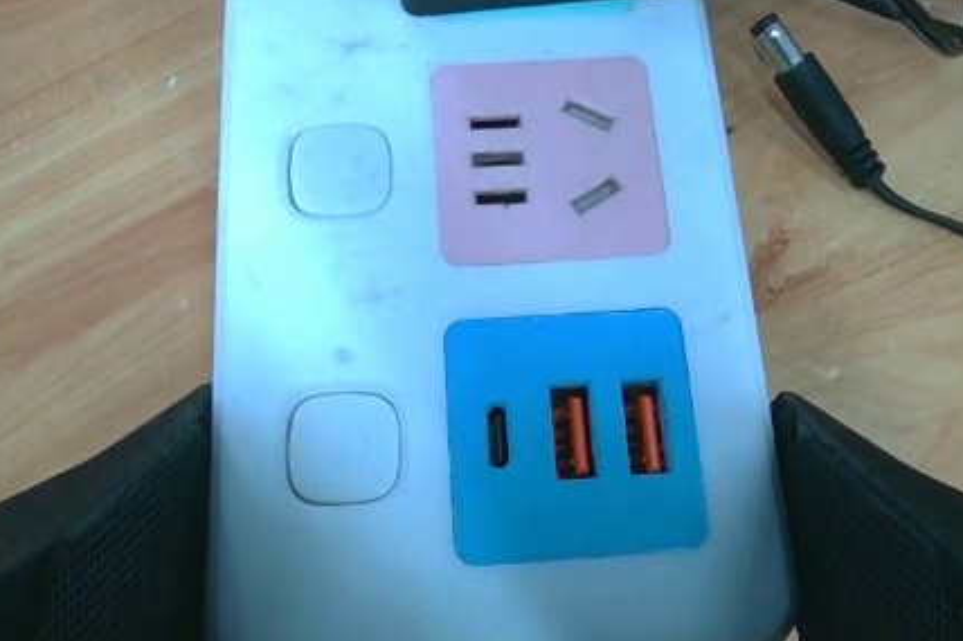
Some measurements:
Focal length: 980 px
### Starting a slow upward pan at the bottom of the picture, which would a viewer see before the other: the pink outlet at [552, 196] or the white power strip at [498, 493]?
the white power strip

### Reading the image line by line, starting at the top like a page of text, which of the white power strip at [498, 493] or the pink outlet at [552, 196] comes earlier?
the pink outlet

